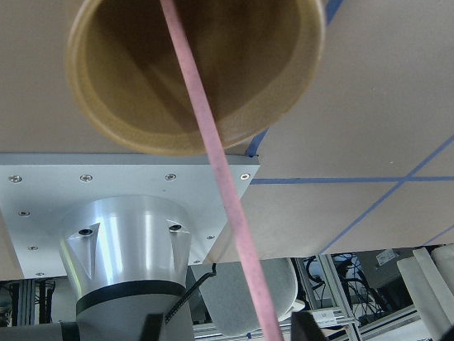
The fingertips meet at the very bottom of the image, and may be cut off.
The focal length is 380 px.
alignment move for the chopstick at column 214, row 160 (millimeters)? Count left and up as positive.

+6, +73

